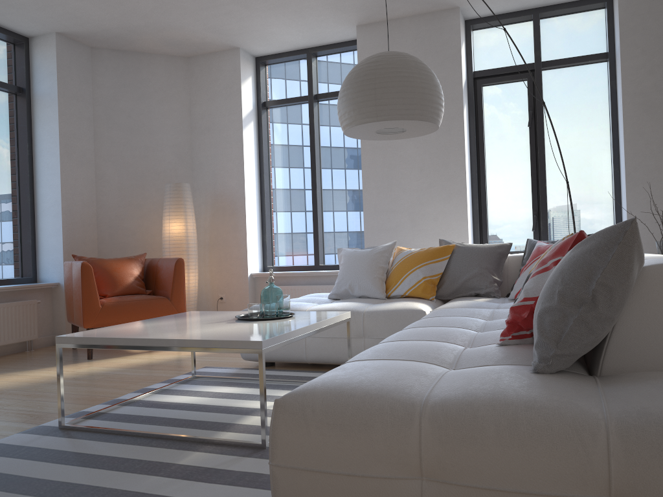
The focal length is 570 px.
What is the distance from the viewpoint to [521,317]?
204cm

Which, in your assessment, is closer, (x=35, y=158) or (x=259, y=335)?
(x=259, y=335)

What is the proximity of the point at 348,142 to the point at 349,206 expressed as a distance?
0.69 m

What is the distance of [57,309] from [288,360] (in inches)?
112

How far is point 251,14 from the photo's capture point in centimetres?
527

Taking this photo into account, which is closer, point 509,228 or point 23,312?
point 23,312

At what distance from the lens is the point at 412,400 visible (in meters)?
1.45

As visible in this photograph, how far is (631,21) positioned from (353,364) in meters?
4.41

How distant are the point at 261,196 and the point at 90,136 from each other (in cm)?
185

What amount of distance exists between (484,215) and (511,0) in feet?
6.43

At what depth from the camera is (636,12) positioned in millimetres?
4755

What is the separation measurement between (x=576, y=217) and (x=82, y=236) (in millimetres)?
4781

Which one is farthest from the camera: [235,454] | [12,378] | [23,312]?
[23,312]

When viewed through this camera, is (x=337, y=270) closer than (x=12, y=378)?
No

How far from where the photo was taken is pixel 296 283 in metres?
6.04

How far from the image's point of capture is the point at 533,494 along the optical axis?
1285 millimetres

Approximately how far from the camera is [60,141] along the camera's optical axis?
18.1ft

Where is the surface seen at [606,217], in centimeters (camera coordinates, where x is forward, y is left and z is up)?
(527, -252, 28)

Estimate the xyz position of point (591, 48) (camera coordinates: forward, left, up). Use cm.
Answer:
(530, -240, 184)

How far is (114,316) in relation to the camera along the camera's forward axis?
471 centimetres

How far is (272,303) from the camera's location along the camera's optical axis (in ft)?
10.2

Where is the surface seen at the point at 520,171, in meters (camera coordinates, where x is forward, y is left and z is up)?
(5.53, -1.82, 0.74)

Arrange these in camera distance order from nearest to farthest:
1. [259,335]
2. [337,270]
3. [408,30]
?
[259,335], [408,30], [337,270]
